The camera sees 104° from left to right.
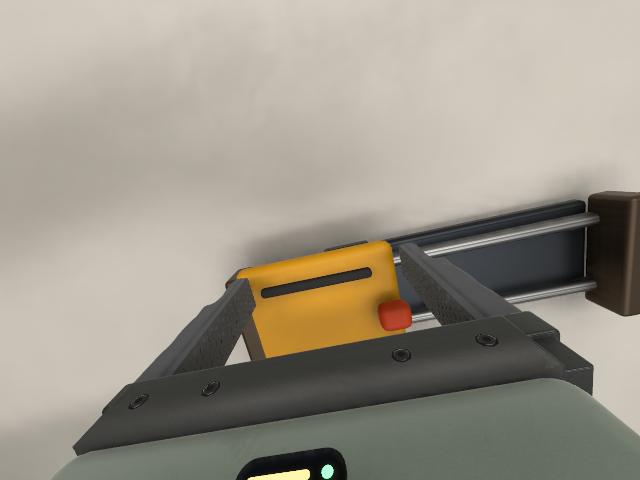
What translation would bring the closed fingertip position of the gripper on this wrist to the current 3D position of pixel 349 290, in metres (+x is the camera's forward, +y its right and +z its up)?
(0.018, 0.020, -0.014)

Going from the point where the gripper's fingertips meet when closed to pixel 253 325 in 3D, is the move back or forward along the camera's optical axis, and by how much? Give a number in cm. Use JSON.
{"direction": "forward", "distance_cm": 2.8}

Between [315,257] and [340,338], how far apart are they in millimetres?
74

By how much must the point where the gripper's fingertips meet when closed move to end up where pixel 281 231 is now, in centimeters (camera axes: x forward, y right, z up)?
(5.6, -4.0, 3.5)

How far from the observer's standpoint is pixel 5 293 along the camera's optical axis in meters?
0.26

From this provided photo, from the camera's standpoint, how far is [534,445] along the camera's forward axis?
0.125 feet

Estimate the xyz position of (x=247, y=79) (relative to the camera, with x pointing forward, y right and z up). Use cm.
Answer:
(20.9, -6.0, 13.3)

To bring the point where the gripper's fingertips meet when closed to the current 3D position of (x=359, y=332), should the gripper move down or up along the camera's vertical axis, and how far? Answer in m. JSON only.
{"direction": "down", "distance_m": 0.051}

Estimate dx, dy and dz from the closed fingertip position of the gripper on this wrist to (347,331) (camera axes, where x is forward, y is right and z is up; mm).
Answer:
(27, 20, -50)

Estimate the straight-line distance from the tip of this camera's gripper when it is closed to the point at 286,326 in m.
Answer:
0.06

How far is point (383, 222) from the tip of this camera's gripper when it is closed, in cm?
8.8

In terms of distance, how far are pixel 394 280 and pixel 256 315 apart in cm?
11.7

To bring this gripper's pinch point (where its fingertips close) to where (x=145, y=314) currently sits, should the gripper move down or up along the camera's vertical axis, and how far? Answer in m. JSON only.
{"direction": "down", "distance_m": 0.052}

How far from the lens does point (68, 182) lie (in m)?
0.23

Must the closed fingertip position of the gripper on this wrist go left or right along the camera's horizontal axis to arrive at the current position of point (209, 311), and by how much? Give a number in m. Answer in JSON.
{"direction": "left", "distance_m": 0.065}

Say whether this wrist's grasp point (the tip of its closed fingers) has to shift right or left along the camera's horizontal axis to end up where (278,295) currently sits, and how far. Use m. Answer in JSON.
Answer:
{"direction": "left", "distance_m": 0.036}

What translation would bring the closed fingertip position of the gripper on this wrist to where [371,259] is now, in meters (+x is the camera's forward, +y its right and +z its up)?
(0.011, 0.036, 0.012)

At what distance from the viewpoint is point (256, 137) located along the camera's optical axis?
0.22 meters

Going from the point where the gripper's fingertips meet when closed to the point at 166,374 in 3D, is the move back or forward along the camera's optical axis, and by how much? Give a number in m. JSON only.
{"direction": "back", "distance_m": 0.089}

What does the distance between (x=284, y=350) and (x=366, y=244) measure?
4.55 inches
